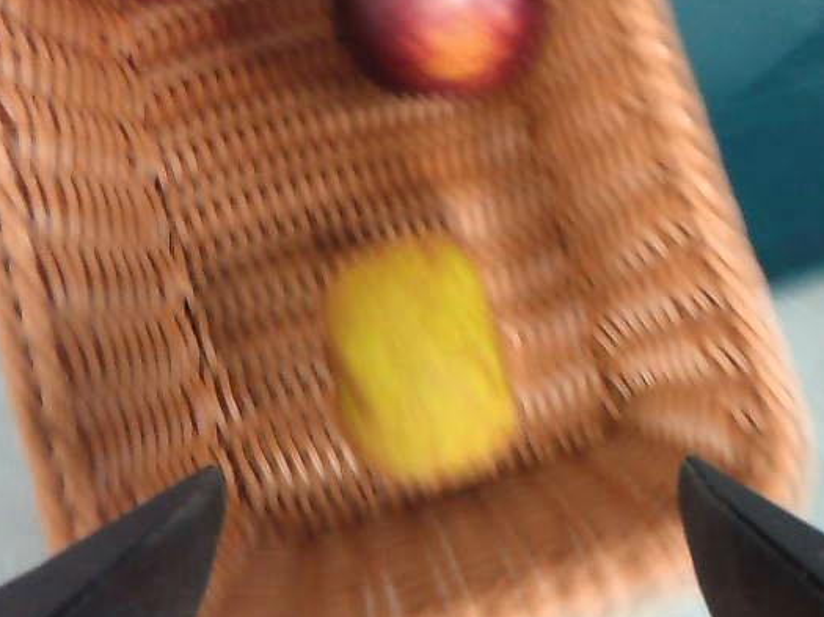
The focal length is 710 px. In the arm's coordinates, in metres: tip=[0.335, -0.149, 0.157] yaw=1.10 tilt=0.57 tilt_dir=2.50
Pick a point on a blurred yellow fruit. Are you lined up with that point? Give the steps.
Blurred yellow fruit: pixel (419, 361)
Going straight down, the gripper lands at: (431, 473)
Error right in the image ≈ -0.004 m
Error up in the image ≈ 0.029 m
Image right, in the arm's axes = (cos(yaw), sin(yaw)) = (cos(1.10), sin(1.10)) = (0.454, 0.891)
Image up, in the arm's axes = (-sin(yaw), cos(yaw)) = (-0.891, 0.454)
Move = error right * image right + error up * image up = -0.004 * (0.454, 0.891) + 0.029 * (-0.891, 0.454) = (-0.028, 0.010) m
Target = tip + move = (0.335, -0.149) + (-0.028, 0.010) = (0.307, -0.139) m
Distance to move = sqrt((-0.028)^2 + 0.010^2) = 0.030 m
Lined up (within 0.02 m)? 0.030 >= 0.02, so no
